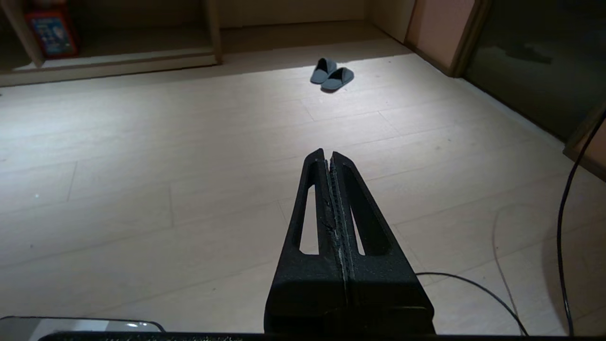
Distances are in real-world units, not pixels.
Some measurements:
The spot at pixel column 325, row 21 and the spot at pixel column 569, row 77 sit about 1.57 m from each other.
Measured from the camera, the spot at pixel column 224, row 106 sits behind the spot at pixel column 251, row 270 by 0.57 m.
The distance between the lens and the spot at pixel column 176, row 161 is 1.09 m.
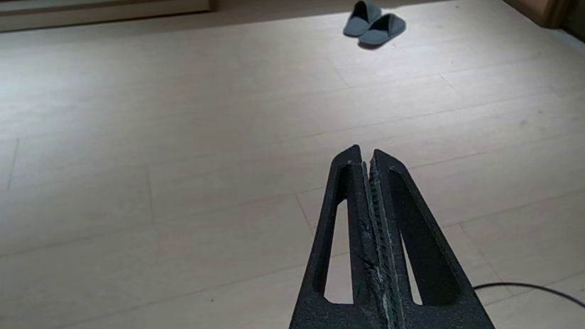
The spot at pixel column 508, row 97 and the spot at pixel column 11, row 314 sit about 1.35 m from each other.
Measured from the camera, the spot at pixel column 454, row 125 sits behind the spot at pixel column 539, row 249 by 0.34 m.
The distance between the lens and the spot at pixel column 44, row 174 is 1.11 m.
